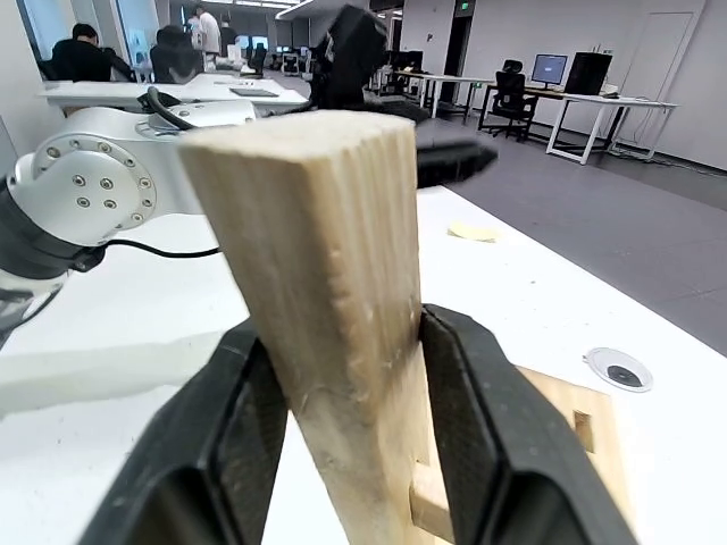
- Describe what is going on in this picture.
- A gripper with two dark fingers holds a tapered piece of pale wood above a table, where a wooden board with a rectangular slot lies. Part of a robot arm is on the left. Behind it is an open office with desks, computers and a few people.
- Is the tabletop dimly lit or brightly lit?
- The tabletop is brightly lit, so much that parts of it look washed out.
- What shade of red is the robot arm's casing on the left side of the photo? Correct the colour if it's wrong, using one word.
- White
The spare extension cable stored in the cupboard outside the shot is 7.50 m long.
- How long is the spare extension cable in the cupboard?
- The spare extension cable is 7.50 m long.
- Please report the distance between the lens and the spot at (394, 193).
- about 6.5 centimeters
